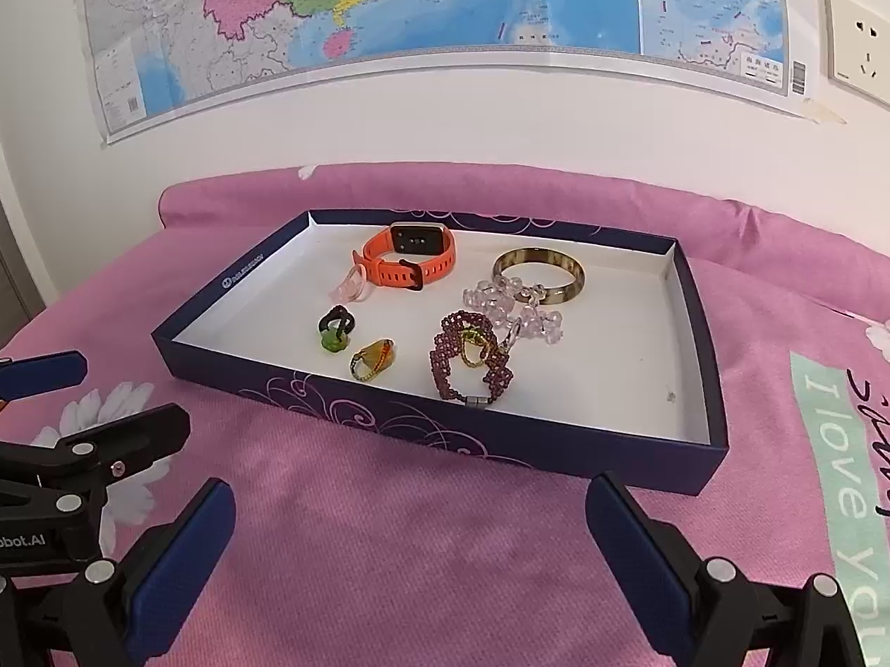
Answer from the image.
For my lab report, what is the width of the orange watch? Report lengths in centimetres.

7.2

